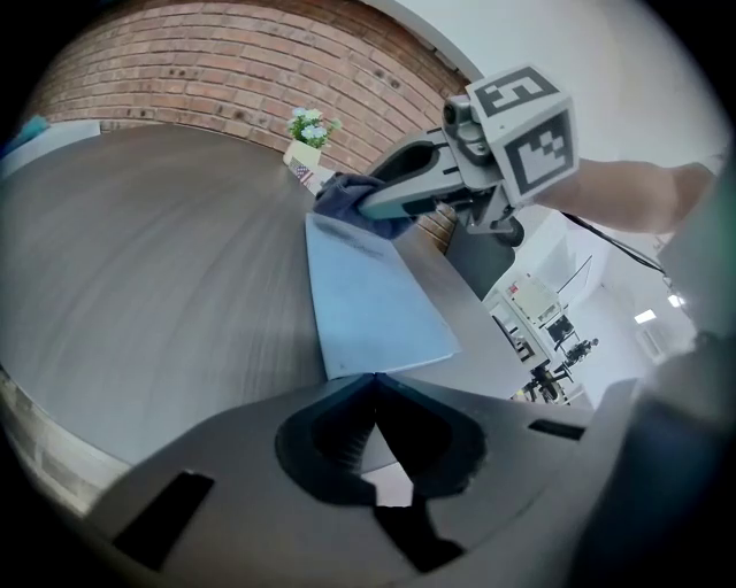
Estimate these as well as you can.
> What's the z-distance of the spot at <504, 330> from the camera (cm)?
81.2cm
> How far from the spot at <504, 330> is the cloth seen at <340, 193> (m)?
1.069m
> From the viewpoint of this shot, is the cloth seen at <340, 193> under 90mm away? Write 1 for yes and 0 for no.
0
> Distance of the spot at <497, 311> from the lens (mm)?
1166mm
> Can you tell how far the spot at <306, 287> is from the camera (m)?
0.140m
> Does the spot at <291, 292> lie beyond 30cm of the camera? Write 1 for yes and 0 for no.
0
